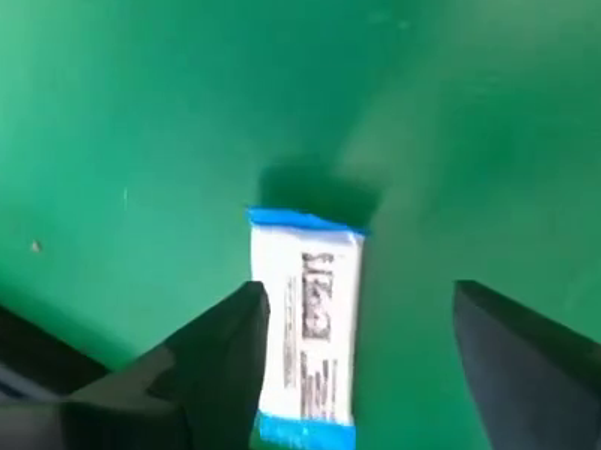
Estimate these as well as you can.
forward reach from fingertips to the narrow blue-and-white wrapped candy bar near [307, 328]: 2.6 centimetres.
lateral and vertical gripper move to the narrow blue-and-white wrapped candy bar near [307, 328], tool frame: 1.5 centimetres left and 2.2 centimetres down.
